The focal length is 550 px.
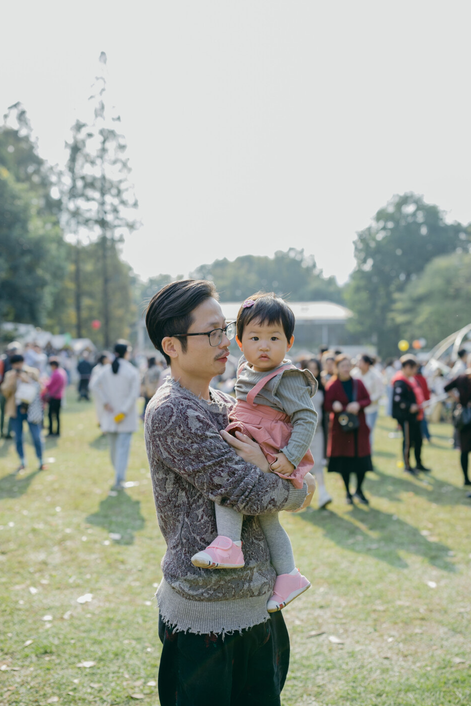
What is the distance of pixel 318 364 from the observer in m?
8.11

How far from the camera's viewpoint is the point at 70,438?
43.0ft

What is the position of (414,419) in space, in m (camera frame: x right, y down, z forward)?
(3.24, 1.20, 9.92)

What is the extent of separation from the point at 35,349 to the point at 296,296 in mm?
64286

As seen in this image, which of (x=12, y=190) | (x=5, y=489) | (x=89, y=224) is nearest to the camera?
(x=5, y=489)

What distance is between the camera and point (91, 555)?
19.1 feet

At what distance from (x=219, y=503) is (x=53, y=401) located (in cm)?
1199

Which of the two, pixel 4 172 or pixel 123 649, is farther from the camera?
pixel 4 172

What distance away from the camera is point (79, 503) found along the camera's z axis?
305 inches

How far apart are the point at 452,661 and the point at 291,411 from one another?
298cm

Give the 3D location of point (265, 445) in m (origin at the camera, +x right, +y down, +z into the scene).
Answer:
(0.11, 0.33, 1.95)

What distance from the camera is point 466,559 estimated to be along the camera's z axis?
5802mm

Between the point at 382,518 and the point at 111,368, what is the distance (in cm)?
446

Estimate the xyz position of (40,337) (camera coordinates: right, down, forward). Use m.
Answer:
(-10.69, -0.85, 30.19)

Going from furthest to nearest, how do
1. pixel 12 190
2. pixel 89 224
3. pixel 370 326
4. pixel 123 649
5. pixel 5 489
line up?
pixel 370 326
pixel 89 224
pixel 12 190
pixel 5 489
pixel 123 649

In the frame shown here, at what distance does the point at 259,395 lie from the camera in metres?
2.07

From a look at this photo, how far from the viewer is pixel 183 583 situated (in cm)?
187

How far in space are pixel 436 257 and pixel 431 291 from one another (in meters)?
7.95

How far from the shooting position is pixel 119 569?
215 inches

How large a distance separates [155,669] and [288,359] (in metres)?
2.71

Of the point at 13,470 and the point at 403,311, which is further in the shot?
the point at 403,311

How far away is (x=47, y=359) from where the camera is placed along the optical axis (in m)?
23.6
